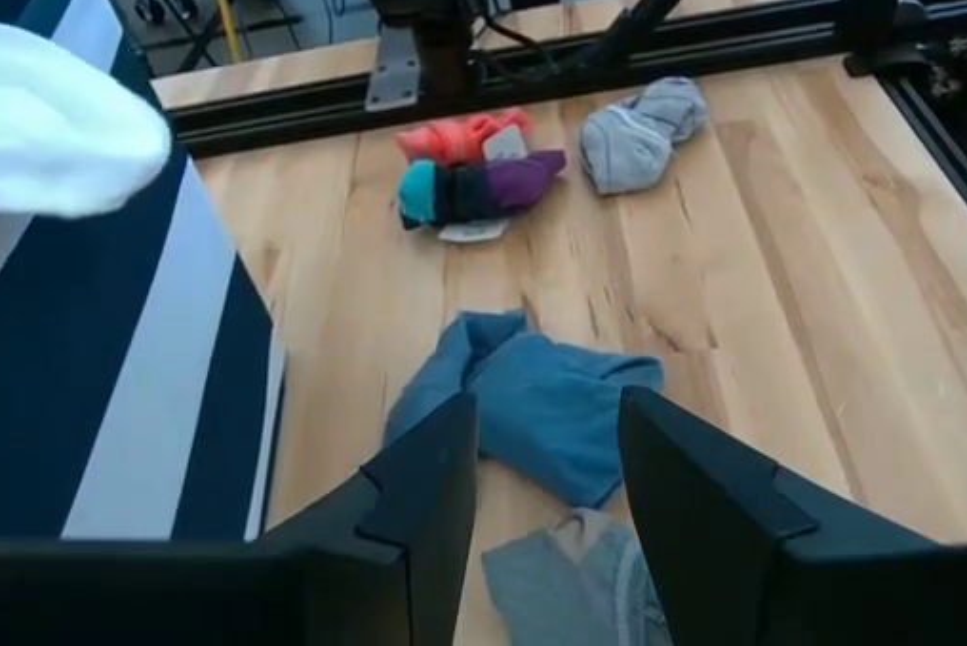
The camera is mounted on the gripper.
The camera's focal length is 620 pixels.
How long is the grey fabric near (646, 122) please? approx. 0.12 m
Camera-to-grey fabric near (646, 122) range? approx. 0.51 m
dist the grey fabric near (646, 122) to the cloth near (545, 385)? approx. 0.27 m
